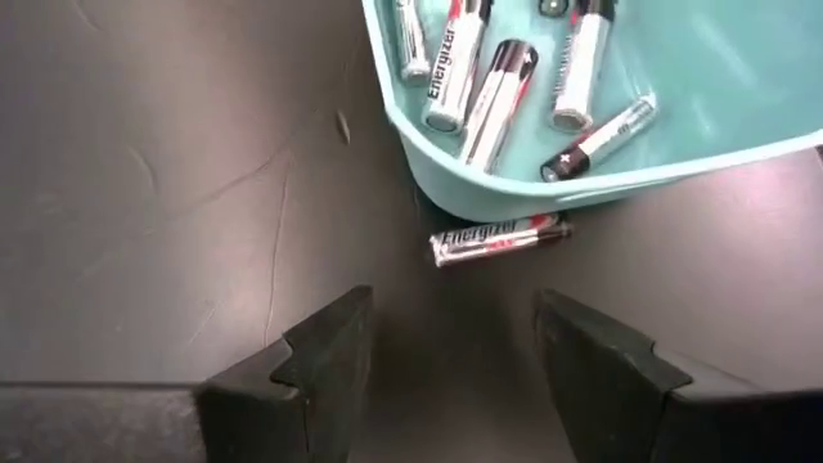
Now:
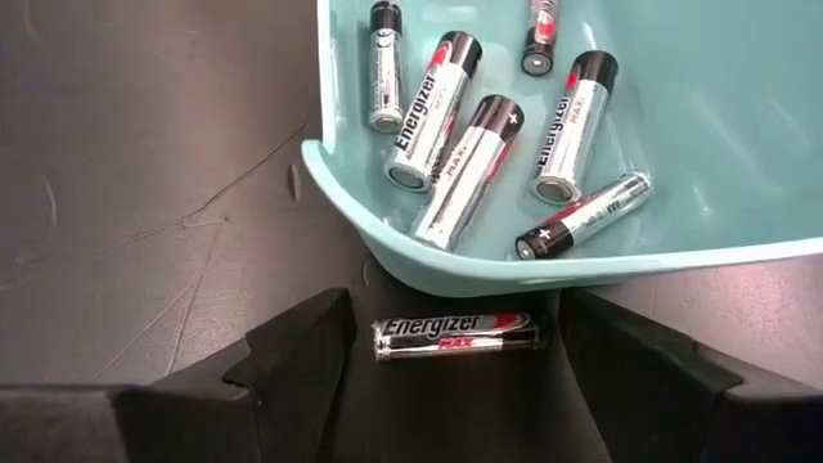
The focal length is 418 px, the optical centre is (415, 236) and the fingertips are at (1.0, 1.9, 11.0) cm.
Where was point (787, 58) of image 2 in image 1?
out of view
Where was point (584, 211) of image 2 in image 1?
[598, 135]
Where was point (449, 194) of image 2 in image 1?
[480, 133]
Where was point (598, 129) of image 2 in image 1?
[604, 60]
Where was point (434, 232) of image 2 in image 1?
[470, 165]
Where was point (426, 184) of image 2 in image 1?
[458, 127]
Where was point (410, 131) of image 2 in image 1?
[439, 82]
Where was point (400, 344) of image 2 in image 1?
[457, 250]
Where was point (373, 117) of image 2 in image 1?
[404, 73]
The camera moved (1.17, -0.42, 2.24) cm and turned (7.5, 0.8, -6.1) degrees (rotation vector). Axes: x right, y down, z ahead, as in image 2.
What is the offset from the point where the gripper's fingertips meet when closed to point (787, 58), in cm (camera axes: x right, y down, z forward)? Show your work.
Same point in image 1: out of view, so can't triangulate
Depth ≈ 9.4 cm
Right of the camera ≈ 8.5 cm
Down from the camera ≈ -4.1 cm
From the fingertips = (right, down, depth) − fingertips = (8.5, -4.1, 9.4) − (1.0, 1.9, 11.0) = (7.5, -6.0, -1.6) cm
Between the fingers? no
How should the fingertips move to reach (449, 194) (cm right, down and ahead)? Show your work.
Same point in image 1: (480, 133)
Lens distortion: small
Without the rotation = (480, 133) rotated by (-7.5, -0.8, 6.1) degrees = (480, 197)
Disparity in x = 480 − 449 = 31 px
Pixels from centre = 480 − 415 = 65 px
Depth = (focal length × move right − pixels from centre × move ahead) / disparity = (418 × 1.17 − 65 × 2.24) / 31 = (489.06 − 145.6) / 31 = 343.46 / 31 = 11.1 cm
Right of the camera = (x − centre x) × depth / focal length = (449 − 415) × 11.1 / 418 = 0.9 cm
Down from the camera = (y − centre y) × depth / focal length = (194 − 236) × 11.1 / 418 = -1.1 cm
From the fingertips = (right, down, depth) − fingertips = (0.9, -1.1, 11.1) − (1.0, 1.9, 11.0) = (-0.1, -3.0, 0.1) cm
Between the fingers? no
